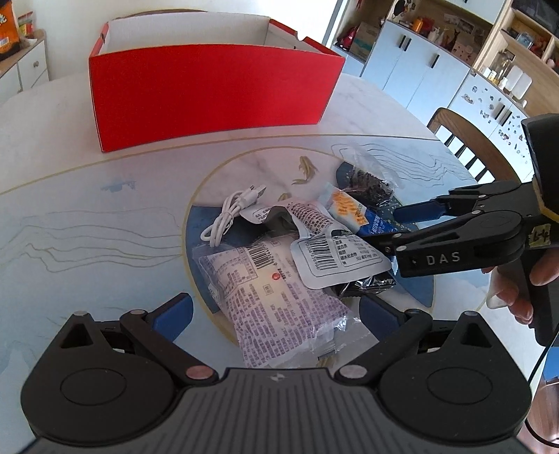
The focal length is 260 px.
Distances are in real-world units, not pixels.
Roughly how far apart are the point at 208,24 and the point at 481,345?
483 mm

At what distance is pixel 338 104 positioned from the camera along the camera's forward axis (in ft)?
1.358

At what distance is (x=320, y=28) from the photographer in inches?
39.07

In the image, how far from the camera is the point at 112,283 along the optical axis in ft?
0.512

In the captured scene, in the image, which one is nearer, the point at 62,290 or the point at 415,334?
the point at 415,334

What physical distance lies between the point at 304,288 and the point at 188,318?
0.066 m

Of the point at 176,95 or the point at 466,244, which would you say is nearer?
the point at 466,244

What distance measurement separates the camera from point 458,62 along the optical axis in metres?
1.313

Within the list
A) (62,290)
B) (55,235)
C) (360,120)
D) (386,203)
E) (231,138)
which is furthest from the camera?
(360,120)

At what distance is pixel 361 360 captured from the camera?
64 mm

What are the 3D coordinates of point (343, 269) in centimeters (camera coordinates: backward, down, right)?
(-15.4, 2.3, 4.1)

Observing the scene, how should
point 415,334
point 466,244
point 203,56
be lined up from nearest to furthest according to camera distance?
1. point 415,334
2. point 466,244
3. point 203,56

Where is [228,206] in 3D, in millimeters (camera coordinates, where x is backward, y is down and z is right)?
(-207, -21, -39)

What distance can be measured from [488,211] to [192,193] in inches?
9.36

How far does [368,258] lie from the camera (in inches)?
6.35

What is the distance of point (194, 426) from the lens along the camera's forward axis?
40 mm

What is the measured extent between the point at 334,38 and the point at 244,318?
325.4 centimetres

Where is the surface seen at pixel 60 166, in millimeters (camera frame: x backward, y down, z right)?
(-198, -70, -227)

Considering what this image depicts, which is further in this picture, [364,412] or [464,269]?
[464,269]

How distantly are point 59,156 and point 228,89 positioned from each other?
0.201m

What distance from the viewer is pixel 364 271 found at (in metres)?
0.155

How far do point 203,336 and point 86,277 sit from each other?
0.097 meters

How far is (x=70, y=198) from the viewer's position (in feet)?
0.596
